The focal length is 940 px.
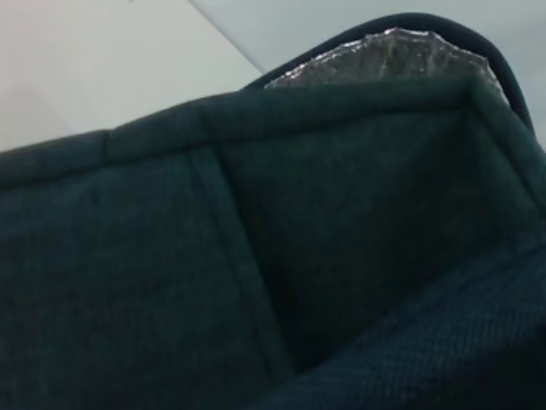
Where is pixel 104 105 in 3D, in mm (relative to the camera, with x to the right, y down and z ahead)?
(-79, -47, 451)

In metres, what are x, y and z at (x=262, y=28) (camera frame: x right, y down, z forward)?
(-0.008, -0.130, 0.695)

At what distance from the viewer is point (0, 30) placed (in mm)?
374

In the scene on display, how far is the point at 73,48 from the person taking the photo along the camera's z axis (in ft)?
1.430

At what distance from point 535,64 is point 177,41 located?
48.1 cm

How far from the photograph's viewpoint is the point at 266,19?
26.83 inches

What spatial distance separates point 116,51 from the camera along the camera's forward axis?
1.602 ft

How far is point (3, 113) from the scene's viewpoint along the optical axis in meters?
0.355

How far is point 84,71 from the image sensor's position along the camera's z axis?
0.440 metres

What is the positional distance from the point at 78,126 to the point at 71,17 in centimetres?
6.1

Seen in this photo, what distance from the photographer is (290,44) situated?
73.5 centimetres

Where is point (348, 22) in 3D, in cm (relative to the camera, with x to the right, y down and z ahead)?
(5.8, -14.1, 72.4)

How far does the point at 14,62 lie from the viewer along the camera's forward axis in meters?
0.376

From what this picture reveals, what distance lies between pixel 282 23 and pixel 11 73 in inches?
13.93

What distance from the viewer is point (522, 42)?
86.9cm
